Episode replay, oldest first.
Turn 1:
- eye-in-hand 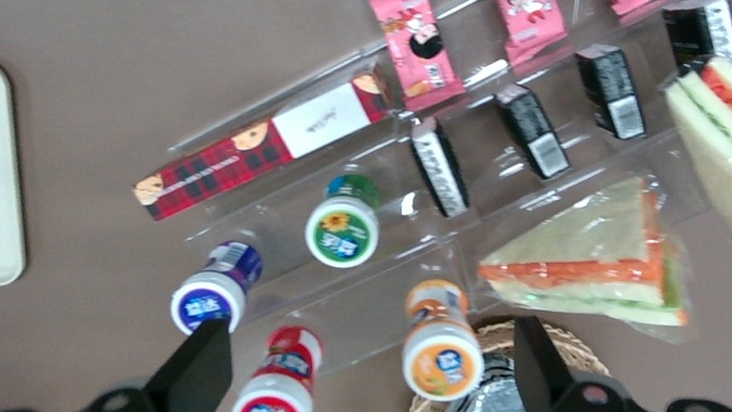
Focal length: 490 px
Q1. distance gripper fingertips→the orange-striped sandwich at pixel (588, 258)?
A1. 215 mm

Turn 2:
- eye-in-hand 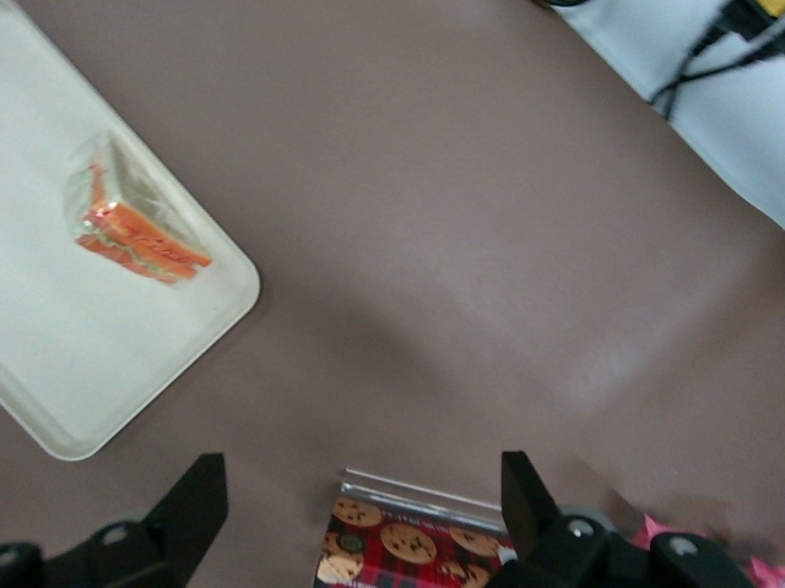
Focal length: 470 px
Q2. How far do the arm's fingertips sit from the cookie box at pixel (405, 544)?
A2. 277 mm

